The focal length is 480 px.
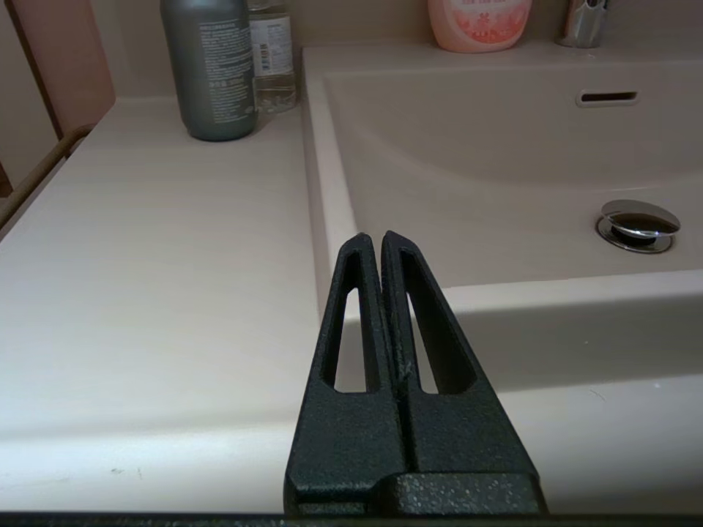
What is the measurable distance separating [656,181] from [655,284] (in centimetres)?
43.3

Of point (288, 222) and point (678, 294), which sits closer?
point (678, 294)

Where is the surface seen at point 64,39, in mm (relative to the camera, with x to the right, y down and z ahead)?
(-326, -254, 527)

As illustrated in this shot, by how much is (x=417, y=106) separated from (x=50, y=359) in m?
0.389

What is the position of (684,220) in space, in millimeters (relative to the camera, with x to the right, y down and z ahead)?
(334, -43, 486)

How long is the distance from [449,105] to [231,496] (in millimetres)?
420

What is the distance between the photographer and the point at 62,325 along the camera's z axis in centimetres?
26.5

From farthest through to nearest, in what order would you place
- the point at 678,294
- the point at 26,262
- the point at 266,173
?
the point at 266,173, the point at 26,262, the point at 678,294

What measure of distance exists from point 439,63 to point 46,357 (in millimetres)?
433

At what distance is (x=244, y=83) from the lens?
1.452 feet

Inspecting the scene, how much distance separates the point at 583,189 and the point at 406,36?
0.878ft

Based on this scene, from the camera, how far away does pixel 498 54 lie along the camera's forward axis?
0.515m

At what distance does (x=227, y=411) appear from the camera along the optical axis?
222 mm

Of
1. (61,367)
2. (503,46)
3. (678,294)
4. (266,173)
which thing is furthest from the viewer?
(503,46)

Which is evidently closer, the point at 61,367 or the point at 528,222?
the point at 61,367

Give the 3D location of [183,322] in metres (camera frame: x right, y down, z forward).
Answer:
(-0.096, 0.034, 0.268)

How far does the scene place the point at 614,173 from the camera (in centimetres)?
53.7

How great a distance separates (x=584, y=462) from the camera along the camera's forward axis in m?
0.198

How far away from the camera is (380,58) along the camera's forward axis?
505 mm

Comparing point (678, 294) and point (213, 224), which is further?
point (213, 224)

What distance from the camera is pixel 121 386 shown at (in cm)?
23.2

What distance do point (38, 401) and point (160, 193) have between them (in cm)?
20.0

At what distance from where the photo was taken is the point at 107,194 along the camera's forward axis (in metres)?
0.378
